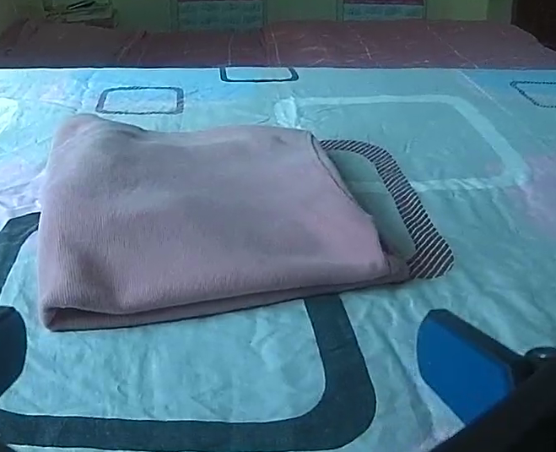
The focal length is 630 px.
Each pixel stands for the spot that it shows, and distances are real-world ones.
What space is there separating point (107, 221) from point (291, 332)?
0.490 feet

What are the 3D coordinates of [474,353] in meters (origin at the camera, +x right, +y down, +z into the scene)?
(0.037, 0.025, 0.115)

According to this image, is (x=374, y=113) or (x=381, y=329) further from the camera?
(x=374, y=113)

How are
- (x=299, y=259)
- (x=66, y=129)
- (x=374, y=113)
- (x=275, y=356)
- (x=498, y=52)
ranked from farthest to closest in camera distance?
(x=498, y=52) → (x=374, y=113) → (x=66, y=129) → (x=299, y=259) → (x=275, y=356)

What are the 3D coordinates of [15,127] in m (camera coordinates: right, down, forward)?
(-0.295, -0.107, 0.662)

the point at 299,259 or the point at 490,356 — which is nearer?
the point at 490,356

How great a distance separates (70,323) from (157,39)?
192.9 cm

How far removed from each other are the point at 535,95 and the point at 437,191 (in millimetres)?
363

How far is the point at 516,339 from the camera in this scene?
1.265 feet

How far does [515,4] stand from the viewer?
10.487 feet

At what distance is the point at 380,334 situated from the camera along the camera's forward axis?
393mm

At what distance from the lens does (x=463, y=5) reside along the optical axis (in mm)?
2811

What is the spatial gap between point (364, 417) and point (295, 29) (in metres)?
1.92

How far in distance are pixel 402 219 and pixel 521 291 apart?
13.2 centimetres

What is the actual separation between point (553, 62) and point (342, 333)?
167.7 centimetres

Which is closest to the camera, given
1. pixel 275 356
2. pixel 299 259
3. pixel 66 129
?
pixel 275 356

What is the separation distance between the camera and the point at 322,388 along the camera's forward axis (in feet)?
1.15

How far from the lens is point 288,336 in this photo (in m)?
0.39

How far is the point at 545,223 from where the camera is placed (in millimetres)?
522

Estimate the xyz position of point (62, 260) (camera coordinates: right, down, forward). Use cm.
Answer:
(-13.9, 2.4, 39.4)

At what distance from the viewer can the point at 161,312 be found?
0.40 m

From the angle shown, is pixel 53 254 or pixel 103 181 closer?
pixel 53 254

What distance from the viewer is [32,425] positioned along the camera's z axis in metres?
0.30
